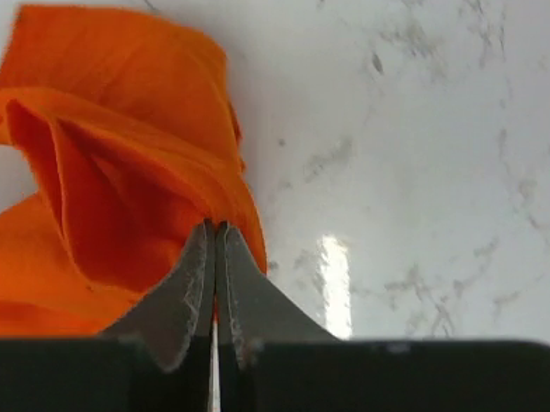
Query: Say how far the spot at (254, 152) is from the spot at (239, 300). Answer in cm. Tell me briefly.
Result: Roughly 27.1 centimetres.
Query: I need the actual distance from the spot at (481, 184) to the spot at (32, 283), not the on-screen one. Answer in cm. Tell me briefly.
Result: Estimated: 28.1 centimetres.
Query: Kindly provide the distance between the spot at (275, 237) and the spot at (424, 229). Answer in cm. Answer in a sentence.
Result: I get 9.5 centimetres.
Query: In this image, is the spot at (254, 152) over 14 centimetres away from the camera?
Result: Yes.
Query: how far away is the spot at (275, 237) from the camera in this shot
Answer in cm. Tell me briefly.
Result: Estimated at 36.3 centimetres.
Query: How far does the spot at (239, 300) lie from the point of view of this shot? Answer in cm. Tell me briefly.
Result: Roughly 9.4 centimetres from the viewpoint.
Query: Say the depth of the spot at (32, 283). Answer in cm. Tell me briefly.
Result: Depth: 30.1 centimetres.
